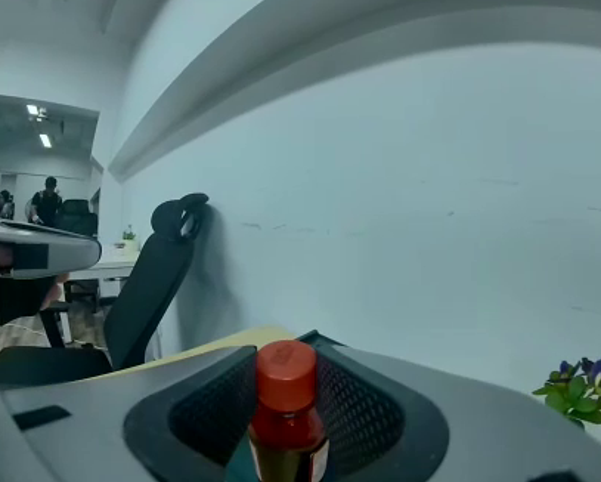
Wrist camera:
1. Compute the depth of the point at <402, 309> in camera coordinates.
36.6 cm
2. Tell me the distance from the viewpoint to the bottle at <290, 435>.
9.5 cm
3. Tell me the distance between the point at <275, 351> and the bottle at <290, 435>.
4.7 cm
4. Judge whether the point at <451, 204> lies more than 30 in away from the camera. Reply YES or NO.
NO
